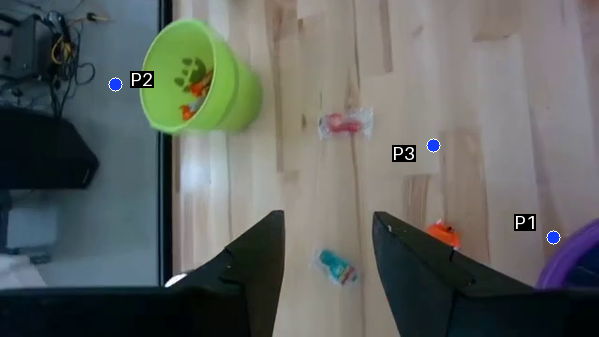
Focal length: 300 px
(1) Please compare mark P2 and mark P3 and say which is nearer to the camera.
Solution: Mark P3.
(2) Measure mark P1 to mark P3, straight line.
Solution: 144 mm.
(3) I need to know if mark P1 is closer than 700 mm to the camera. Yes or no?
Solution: Yes.
